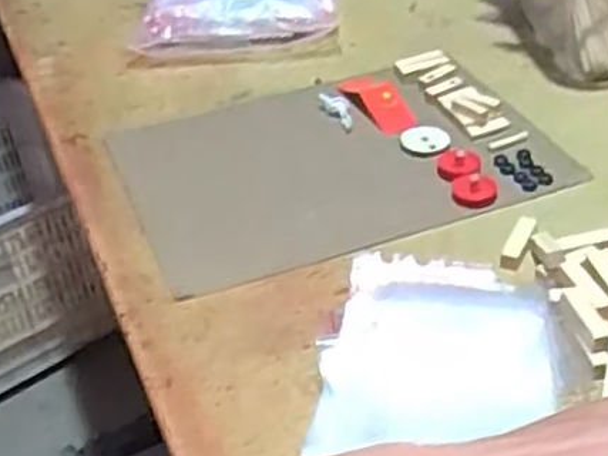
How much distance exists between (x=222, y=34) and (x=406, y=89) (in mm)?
178

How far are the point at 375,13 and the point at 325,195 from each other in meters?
0.299

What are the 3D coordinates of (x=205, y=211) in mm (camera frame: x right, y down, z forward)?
(-67, -11, 644)

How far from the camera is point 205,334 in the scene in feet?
1.728

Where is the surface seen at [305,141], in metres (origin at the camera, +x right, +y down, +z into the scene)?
(0.002, -0.064, 0.707)

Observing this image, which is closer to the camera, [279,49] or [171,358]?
[171,358]

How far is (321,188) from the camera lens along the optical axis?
0.659m

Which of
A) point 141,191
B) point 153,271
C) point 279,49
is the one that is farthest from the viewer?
point 279,49

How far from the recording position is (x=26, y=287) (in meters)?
1.588

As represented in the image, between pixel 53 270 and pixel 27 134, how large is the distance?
467mm

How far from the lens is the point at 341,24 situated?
2.757ft

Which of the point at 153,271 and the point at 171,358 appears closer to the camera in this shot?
the point at 171,358

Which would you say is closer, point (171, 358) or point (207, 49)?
point (171, 358)

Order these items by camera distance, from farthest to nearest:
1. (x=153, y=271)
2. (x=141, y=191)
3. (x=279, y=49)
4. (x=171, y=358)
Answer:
(x=279, y=49), (x=141, y=191), (x=153, y=271), (x=171, y=358)

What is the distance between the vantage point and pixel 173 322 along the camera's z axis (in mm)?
538

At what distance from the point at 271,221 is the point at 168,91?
0.219 metres

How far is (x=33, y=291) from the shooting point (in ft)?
5.244

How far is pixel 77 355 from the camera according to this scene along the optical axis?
169.4cm

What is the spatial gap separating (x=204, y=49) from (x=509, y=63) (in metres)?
0.261

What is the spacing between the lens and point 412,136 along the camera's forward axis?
2.246ft

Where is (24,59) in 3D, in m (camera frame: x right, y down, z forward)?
(-0.245, -0.147, 0.849)

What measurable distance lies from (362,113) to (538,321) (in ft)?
0.909

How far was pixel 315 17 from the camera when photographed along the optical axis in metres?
0.827
